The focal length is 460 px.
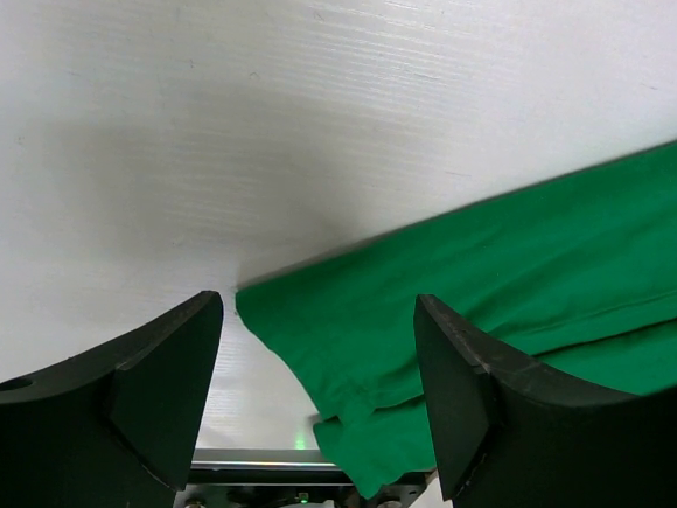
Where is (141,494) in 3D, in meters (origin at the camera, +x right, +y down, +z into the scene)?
(-0.040, 0.048, 0.091)

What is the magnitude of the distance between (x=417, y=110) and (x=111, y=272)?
0.447 ft

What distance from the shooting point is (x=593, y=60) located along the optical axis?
5.90 inches

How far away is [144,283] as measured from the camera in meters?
0.192

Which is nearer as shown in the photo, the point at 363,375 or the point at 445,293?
the point at 445,293

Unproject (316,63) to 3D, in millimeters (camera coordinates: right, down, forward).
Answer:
(-7, -59, 140)

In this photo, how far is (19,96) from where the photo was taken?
0.136 m

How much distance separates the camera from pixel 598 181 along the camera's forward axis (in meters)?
0.182

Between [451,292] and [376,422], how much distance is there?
10.8 cm

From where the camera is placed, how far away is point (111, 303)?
0.649 ft

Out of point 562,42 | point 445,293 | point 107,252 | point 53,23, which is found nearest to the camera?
point 53,23

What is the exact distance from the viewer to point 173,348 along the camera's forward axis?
108mm

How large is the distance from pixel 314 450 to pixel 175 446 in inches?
8.75

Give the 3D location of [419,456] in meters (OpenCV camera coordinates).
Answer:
(0.055, 0.136, 0.308)

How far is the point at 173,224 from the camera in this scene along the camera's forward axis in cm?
17.4

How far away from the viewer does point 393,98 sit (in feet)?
0.495

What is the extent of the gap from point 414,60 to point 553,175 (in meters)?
0.077

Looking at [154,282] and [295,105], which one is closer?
[295,105]

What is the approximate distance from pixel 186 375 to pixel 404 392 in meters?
0.166

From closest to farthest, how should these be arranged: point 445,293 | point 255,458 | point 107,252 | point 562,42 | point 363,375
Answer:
point 562,42 < point 107,252 < point 445,293 < point 363,375 < point 255,458

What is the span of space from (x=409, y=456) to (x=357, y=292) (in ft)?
0.528

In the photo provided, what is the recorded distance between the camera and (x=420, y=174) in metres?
0.172

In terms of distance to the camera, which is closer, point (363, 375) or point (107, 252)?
point (107, 252)
